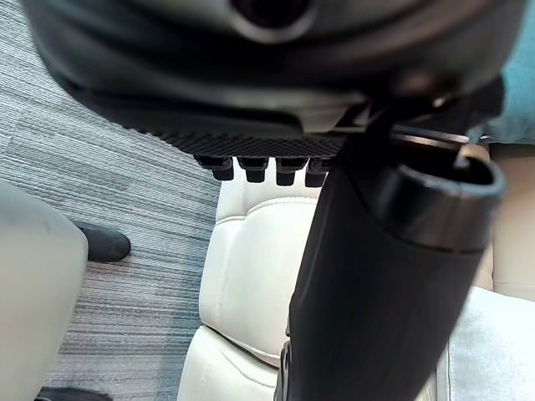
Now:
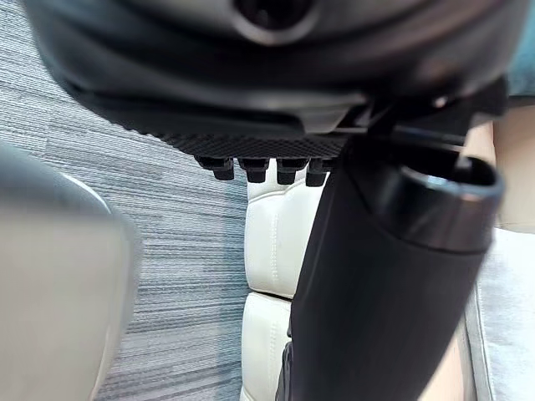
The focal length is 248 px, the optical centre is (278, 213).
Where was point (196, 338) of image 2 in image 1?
[132, 371]
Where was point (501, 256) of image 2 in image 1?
[477, 320]
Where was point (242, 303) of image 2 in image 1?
[192, 336]
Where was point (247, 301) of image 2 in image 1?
[195, 334]
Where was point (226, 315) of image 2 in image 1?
[172, 347]
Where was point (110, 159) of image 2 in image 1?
[74, 164]
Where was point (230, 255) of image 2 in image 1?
[190, 279]
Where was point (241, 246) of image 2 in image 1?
[202, 270]
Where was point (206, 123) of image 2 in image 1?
on the gripper
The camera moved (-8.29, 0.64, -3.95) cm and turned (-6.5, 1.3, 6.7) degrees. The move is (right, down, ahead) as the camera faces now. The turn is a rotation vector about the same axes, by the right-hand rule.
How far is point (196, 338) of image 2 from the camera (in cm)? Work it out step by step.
Same point in image 1: (132, 371)
Lens distortion: small
With the camera's turn undone = (132, 371) rotated by (6.5, -1.3, -6.7) degrees = (151, 351)
Parallax in x = 151 − 196 = -45 px
Pixels from centre = 151 − 278 = -127 px
Depth = (focal length × move right − pixels from centre × move ahead) / parallax = (248 × (-8.29) − (-127) × (-3.95)) / (-45) = (-2055.92 − 501.65) / (-45) = -2557.57 / (-45) = 56.8 cm
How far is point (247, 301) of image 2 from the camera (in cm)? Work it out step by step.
Same point in image 1: (195, 334)
Lens distortion: small
With the camera's turn undone = (195, 334) rotated by (6.5, -1.3, -6.7) degrees = (205, 310)
Parallax in x = 205 − 247 = -42 px
Pixels from centre = 205 − 278 = -73 px
Depth = (focal length × move right − pixels from centre × move ahead) / parallax = (248 × (-8.29) − (-73) × (-3.95)) / (-42) = (-2055.92 − 288.35) / (-42) = -2344.27 / (-42) = 55.8 cm
